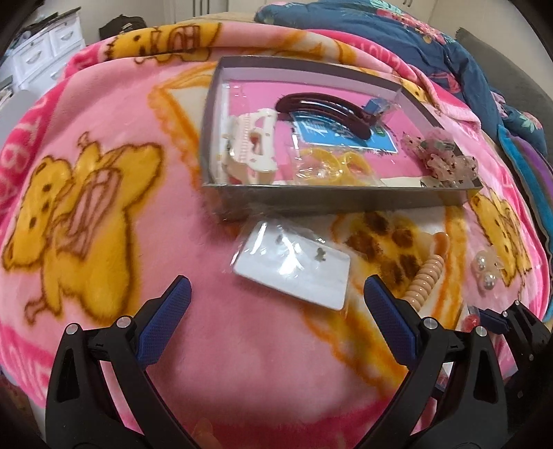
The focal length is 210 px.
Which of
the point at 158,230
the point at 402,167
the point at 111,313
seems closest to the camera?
the point at 111,313

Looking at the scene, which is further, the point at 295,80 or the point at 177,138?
the point at 295,80

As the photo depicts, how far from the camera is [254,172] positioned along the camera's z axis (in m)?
0.13

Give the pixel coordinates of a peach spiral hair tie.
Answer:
[425, 280]

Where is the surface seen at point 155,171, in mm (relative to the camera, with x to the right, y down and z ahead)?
(-101, -41, 155)

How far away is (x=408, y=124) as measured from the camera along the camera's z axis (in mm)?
260

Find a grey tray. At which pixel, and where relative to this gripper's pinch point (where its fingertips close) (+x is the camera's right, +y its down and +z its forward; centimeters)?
(311,200), offset (2.2, -4.7, 0.0)

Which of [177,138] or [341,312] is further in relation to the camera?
[177,138]

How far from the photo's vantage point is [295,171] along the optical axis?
0.17m

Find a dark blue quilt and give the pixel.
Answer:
(380, 31)

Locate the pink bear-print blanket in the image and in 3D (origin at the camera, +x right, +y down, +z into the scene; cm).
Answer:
[103, 207], at (-13.5, -1.0, 12.6)

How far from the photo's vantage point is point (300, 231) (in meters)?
0.13

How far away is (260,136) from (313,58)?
33.1 cm

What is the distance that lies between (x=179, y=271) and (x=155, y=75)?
12.37 inches

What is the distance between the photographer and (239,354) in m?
0.10

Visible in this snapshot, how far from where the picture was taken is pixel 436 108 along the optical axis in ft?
1.10

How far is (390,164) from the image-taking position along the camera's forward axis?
0.643ft

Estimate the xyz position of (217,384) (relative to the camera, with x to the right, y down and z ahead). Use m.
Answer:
(-0.032, 0.090, 0.087)

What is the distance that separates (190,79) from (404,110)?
0.34m

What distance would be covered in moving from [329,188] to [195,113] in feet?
0.55

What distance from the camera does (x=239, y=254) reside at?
119 millimetres
